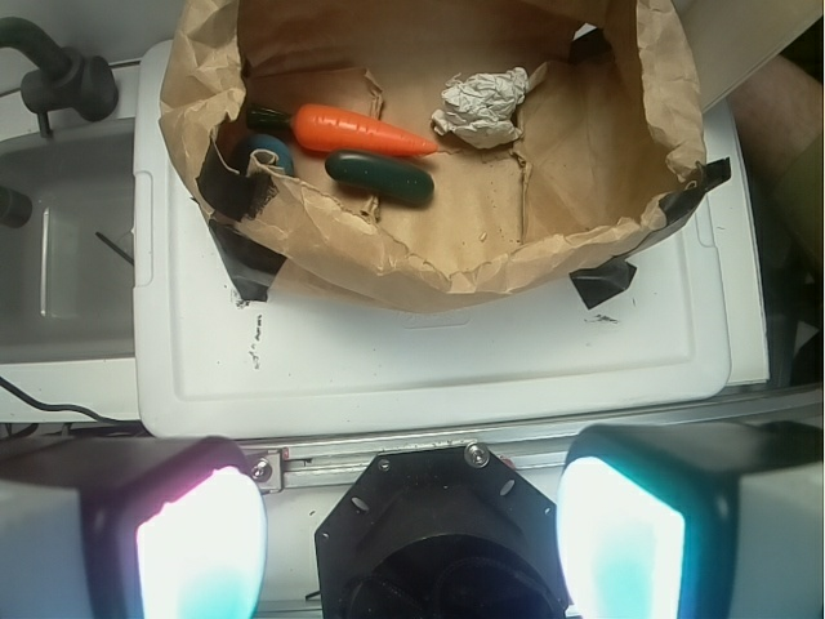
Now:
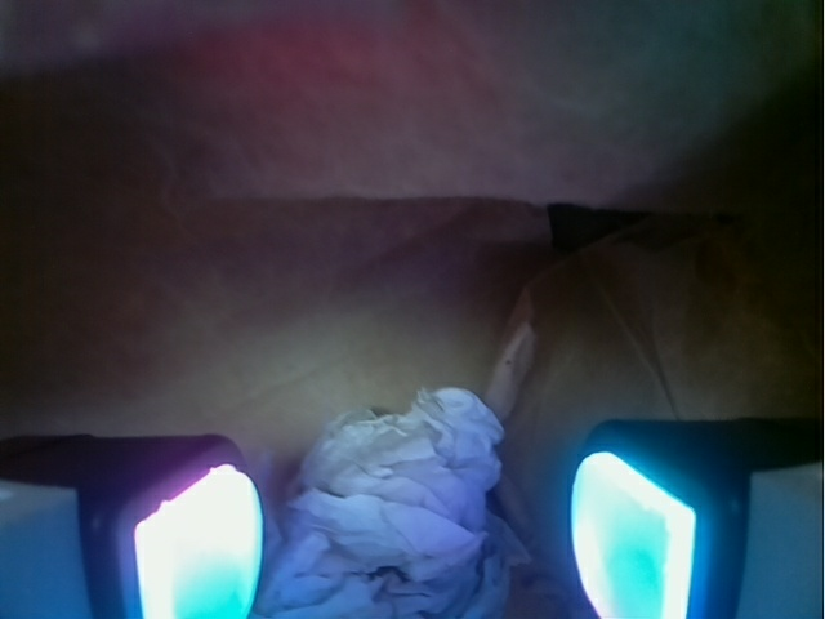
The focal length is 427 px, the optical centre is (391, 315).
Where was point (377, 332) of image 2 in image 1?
[496, 65]
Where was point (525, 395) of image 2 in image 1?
[538, 101]
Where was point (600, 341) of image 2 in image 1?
[571, 95]
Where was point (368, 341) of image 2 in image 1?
[492, 66]
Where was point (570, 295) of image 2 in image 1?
[567, 77]
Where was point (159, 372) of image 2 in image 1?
[419, 49]
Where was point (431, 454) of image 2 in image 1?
[508, 78]
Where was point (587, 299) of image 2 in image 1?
[572, 81]
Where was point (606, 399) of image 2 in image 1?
[565, 114]
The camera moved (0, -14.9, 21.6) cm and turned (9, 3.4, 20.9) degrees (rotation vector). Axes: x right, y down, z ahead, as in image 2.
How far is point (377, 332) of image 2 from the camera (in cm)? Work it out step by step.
In image 1: (496, 65)
Lens distortion: too large to triangulate
Depth ≈ 11.1 cm
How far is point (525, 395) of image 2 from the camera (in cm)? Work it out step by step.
In image 1: (538, 101)
Lens distortion: small
Corrected for the turn = (538, 101) rotated by (-9, -3.4, -20.9) degrees = (435, 150)
Parallax in y = 150 - 395 = -245 px
Pixels from centre = 150 - 315 = -165 px
Depth = (focal length · move down - pixels from centre · move ahead) / parallax = (427 · (-14.9) - (-165) · 21.6) / (-245) = (-6362.3 - (-3564)) / (-245) = -2798.3 / (-245) = 11.4 cm
